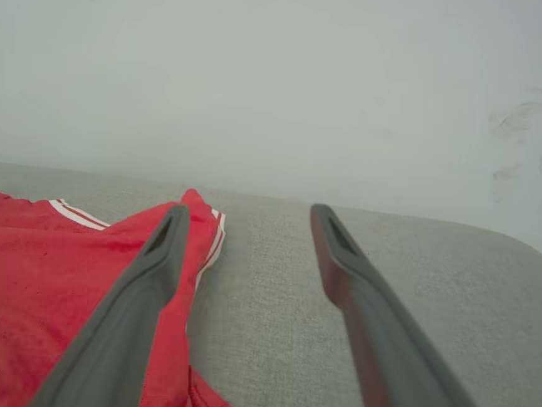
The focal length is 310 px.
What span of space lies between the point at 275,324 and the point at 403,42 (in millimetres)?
461

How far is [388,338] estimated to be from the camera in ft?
0.215

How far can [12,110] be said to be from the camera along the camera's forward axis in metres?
0.616

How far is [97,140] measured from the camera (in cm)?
62.3

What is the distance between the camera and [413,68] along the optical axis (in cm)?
49.1

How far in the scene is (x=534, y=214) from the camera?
58.2cm

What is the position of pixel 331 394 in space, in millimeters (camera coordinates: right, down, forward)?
(39, 125, 203)

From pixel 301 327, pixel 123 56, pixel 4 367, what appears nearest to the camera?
pixel 4 367

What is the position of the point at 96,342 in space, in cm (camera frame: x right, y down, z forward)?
(-3.6, 2.9, 6.0)

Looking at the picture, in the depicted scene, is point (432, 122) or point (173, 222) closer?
point (173, 222)

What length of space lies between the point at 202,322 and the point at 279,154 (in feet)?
1.336

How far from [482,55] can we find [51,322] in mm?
627

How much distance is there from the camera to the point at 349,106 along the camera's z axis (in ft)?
1.741

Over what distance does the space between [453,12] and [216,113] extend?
1.317 feet

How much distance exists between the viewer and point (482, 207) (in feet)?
1.930

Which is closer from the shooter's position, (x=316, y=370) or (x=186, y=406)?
(x=186, y=406)

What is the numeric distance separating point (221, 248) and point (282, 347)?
0.388ft

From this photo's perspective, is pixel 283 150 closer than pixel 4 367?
No

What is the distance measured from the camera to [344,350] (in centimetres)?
23.2

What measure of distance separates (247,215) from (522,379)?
0.285m

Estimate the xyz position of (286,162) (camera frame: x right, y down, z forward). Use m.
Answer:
(0.029, -0.080, 0.595)

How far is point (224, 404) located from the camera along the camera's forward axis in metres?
0.186

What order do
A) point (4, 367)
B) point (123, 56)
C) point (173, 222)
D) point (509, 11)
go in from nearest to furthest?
point (173, 222) < point (4, 367) < point (509, 11) < point (123, 56)
